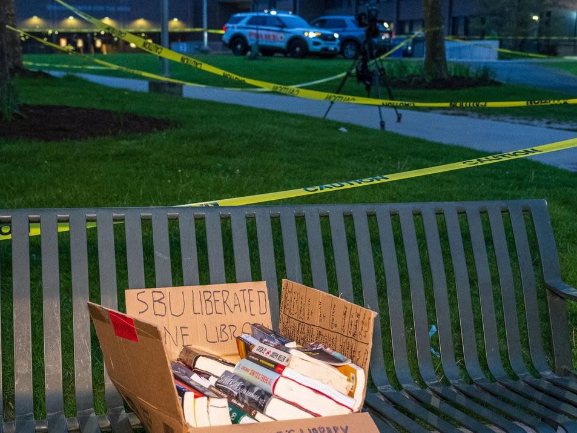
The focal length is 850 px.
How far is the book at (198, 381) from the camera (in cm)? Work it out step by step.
Opposite edges: (171, 363), (223, 396)
Actual size ≈ 19.1 cm
Apparent size = √((223 − 171)² + (396 − 363)²) = 62 px
Depth = focal length × actual size / apparent size = 850 × 19.1 / 62 = 261.9 cm
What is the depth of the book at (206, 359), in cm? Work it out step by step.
Opposite edges: (179, 353), (232, 371)
Actual size ≈ 18.5 cm
Apparent size = √((232 − 179)² + (371 − 353)²) = 56 px
Depth = focal length × actual size / apparent size = 850 × 18.5 / 56 = 280.8 cm
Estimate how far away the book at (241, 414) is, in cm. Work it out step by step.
Opposite edges: (229, 402), (255, 422)
Actual size ≈ 9.5 cm
Apparent size = √((255 − 229)² + (422 − 402)²) = 33 px
Depth = focal length × actual size / apparent size = 850 × 9.5 / 33 = 244.7 cm
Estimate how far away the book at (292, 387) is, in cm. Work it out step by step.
Opposite edges: (237, 364), (344, 414)
Actual size ≈ 34.3 cm
Apparent size = √((344 − 237)² + (414 − 364)²) = 118 px
Depth = focal length × actual size / apparent size = 850 × 34.3 / 118 = 247.1 cm
